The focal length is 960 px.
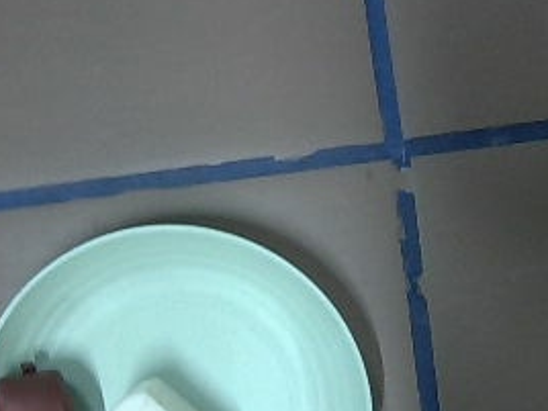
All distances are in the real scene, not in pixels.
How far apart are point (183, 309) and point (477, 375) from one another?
15.8 centimetres

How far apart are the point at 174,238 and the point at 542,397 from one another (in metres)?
0.210

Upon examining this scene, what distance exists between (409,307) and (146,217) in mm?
144

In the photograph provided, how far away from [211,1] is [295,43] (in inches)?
1.81

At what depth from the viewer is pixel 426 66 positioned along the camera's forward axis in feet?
1.545

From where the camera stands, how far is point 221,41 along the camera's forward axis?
0.480 metres

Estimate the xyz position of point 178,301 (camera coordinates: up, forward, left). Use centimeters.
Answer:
(-5.0, 49.9, 4.9)

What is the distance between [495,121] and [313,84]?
93 millimetres

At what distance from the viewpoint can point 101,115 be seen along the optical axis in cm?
49.2

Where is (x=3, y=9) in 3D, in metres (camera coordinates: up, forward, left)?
(0.097, 0.489, 0.133)

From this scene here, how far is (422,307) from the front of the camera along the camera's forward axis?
19.39 inches

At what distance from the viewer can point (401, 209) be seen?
48.5 cm

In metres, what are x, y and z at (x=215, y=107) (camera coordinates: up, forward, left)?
(0.049, 0.485, 0.029)

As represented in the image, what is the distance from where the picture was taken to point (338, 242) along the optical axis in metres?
0.490

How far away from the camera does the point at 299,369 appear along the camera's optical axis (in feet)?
1.631

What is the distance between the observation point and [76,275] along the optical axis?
1.640ft

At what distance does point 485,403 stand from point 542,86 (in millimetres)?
169

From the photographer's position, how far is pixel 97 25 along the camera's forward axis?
485 mm
